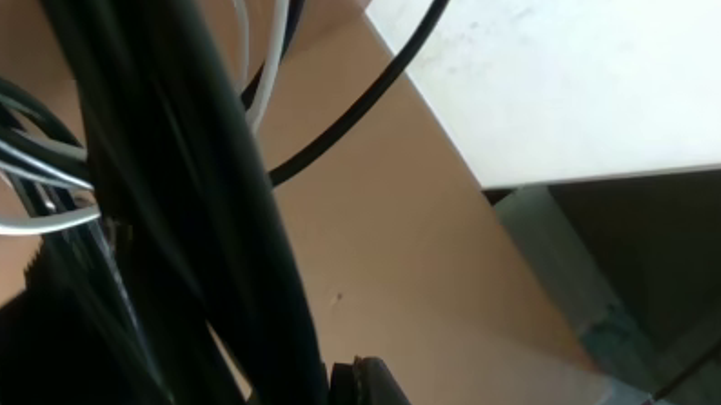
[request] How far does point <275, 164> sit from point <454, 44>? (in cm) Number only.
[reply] 33.1
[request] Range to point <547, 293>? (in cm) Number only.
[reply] 99.2
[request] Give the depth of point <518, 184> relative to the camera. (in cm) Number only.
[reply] 87.7
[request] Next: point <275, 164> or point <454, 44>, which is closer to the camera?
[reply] point <454, 44>
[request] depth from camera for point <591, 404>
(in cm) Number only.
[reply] 98.9
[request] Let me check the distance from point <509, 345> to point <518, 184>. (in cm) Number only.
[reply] 27.4
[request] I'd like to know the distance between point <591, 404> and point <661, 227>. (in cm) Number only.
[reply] 33.1
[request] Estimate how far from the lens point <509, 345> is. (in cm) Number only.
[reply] 97.3
